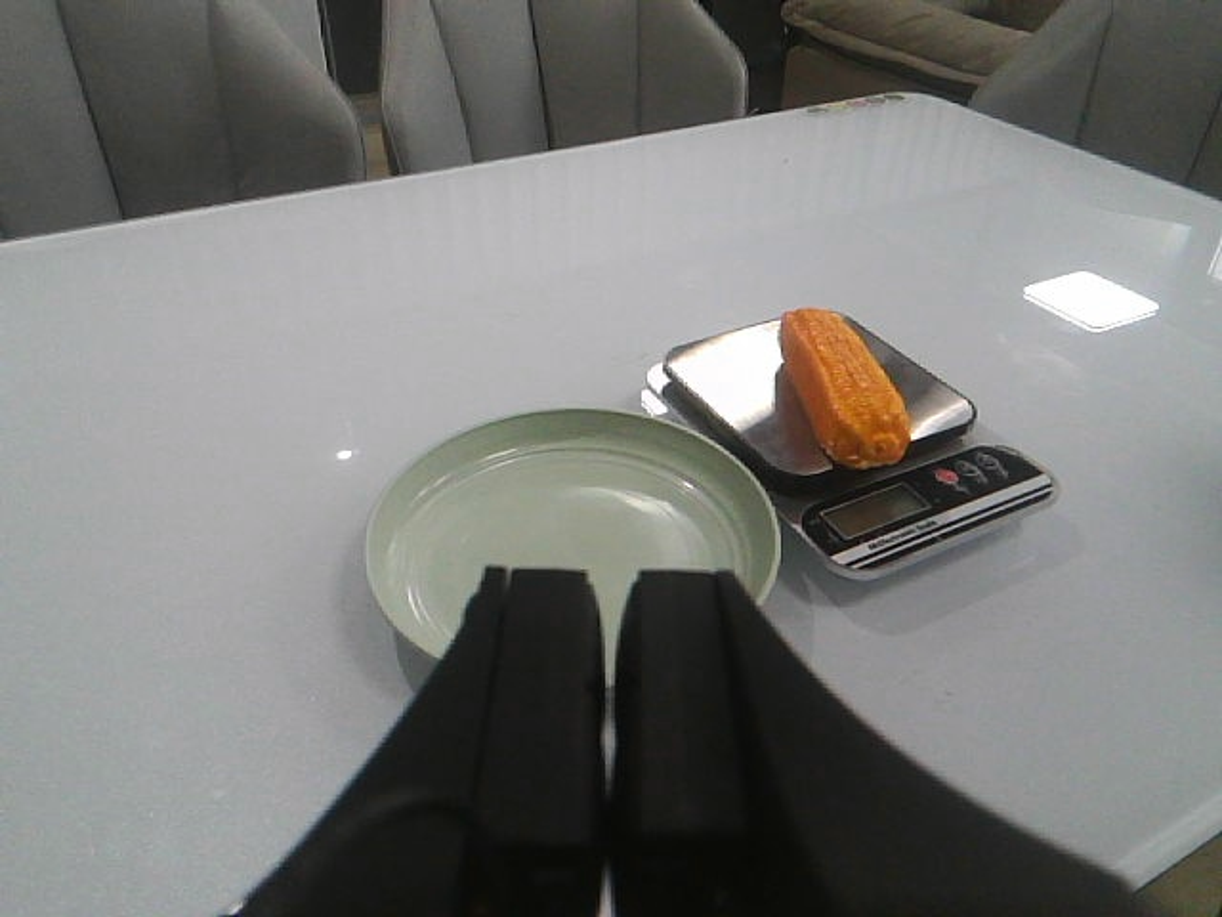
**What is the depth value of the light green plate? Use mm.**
It's about 508 mm away.

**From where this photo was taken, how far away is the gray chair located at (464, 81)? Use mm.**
It's about 1206 mm away.

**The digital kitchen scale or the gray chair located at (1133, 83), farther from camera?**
It's the gray chair.

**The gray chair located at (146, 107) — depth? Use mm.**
Roughly 1066 mm.

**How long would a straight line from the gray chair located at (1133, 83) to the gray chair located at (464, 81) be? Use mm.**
It's about 804 mm.

